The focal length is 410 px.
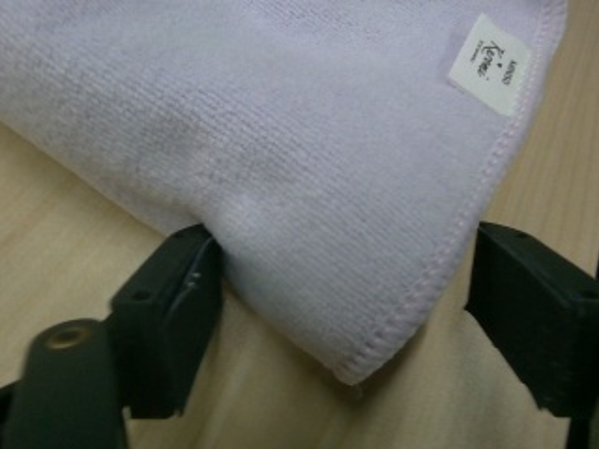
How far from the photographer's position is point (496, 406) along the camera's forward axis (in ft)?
0.361

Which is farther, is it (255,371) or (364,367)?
(255,371)

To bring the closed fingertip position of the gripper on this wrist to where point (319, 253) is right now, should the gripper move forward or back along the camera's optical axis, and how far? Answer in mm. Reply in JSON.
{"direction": "back", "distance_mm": 31}

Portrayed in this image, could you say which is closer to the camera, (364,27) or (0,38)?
(0,38)

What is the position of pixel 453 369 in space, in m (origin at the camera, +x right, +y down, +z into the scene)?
(0.043, 0.040, 0.112)

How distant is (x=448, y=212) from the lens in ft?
0.292

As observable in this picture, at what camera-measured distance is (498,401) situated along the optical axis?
0.363ft

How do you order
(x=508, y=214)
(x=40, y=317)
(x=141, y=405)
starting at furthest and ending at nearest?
(x=508, y=214) > (x=40, y=317) > (x=141, y=405)

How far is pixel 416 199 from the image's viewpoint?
0.303ft

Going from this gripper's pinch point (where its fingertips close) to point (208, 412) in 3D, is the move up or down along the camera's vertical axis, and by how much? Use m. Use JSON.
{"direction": "down", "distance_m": 0.038}

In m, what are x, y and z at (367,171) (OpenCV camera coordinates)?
(0.018, -0.014, 0.104)

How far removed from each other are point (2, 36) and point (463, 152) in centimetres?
12.4

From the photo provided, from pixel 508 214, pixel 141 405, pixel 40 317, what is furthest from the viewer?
pixel 508 214

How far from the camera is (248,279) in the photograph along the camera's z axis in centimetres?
8.7

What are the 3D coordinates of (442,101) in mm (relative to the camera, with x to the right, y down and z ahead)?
(45, -38, 126)

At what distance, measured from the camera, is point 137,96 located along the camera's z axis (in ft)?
0.341

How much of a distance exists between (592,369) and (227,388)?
0.253ft

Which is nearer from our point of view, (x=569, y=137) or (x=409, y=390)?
(x=409, y=390)

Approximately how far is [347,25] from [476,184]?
77 mm

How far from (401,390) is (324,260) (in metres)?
0.050

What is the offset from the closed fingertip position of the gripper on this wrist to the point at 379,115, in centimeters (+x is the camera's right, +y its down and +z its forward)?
(1.1, -3.9, 0.3)

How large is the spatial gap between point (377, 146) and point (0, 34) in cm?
10.0

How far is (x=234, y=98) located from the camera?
0.106m

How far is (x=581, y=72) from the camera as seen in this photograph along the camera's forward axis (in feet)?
0.559

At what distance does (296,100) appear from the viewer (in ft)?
0.365

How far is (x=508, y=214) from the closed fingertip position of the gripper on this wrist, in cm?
6.3

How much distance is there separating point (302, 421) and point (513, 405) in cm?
6.0
